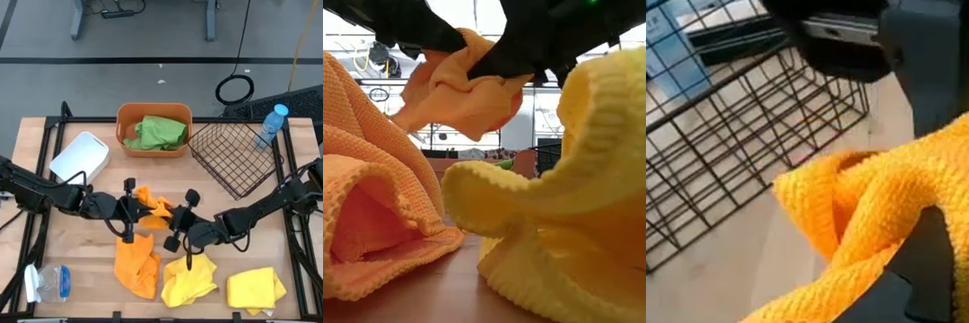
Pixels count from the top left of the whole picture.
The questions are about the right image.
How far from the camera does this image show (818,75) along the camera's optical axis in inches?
21.27

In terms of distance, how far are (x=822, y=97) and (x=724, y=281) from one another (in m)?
0.220

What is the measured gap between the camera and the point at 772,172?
0.454 metres

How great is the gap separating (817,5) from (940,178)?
90 millimetres

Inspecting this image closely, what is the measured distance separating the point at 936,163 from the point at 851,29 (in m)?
0.077

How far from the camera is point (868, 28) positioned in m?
0.165

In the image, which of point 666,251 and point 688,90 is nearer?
point 666,251

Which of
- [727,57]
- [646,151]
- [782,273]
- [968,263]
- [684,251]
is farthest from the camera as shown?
[727,57]

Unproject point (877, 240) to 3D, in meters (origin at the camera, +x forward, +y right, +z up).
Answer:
(0.109, 0.017, -0.018)

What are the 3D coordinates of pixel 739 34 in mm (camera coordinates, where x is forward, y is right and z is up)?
(648, -86, 170)

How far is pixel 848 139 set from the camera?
44.6 cm

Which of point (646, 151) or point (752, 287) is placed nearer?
point (752, 287)

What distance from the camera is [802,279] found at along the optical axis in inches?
13.90

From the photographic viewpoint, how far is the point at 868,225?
11.0cm

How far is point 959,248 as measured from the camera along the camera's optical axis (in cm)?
8.0

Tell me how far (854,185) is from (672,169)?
419mm

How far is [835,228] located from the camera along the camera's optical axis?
127 mm
